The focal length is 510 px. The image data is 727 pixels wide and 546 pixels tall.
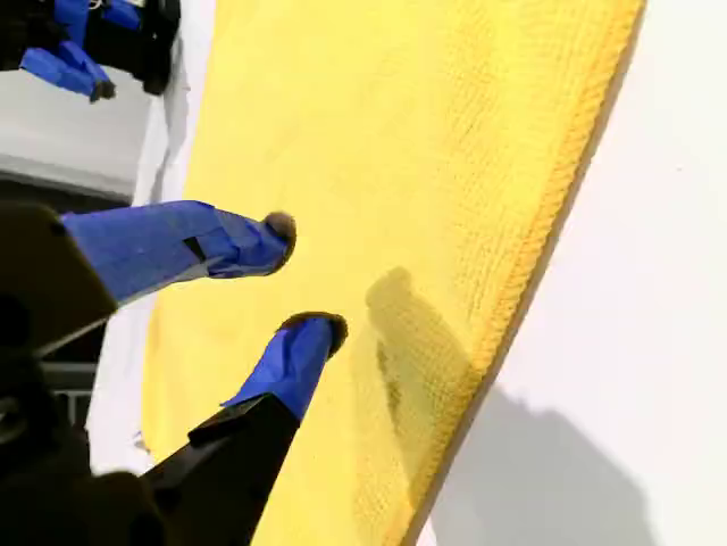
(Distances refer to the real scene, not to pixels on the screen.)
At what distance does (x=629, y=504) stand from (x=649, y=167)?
64mm

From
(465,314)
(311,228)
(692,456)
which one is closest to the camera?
(692,456)

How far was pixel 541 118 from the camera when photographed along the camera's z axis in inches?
4.72

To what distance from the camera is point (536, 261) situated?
0.119 m

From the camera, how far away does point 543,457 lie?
0.371 feet

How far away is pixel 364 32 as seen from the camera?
0.630ft

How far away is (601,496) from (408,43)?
0.453 feet

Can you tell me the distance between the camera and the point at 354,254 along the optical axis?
181 millimetres

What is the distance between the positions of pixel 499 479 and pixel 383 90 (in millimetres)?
127

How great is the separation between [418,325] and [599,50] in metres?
0.081

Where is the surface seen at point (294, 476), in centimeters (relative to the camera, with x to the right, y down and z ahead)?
(-2.8, 7.9, 20.0)

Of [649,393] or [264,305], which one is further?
[264,305]

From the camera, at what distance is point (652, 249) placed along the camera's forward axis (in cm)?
9.9

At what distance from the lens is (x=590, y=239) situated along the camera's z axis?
0.110 m

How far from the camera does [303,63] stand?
9.39 inches

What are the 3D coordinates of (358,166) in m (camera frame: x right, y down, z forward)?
(-0.003, -0.038, 0.187)

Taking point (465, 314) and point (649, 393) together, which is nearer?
point (649, 393)

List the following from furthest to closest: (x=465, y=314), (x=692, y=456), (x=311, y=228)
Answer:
(x=311, y=228), (x=465, y=314), (x=692, y=456)

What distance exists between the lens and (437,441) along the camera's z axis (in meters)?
0.136

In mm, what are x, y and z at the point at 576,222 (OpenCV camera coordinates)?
(46, -11, 113)

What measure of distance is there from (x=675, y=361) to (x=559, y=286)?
0.029 meters

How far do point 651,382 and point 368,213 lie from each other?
10.5cm

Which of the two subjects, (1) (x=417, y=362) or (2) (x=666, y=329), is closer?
(2) (x=666, y=329)
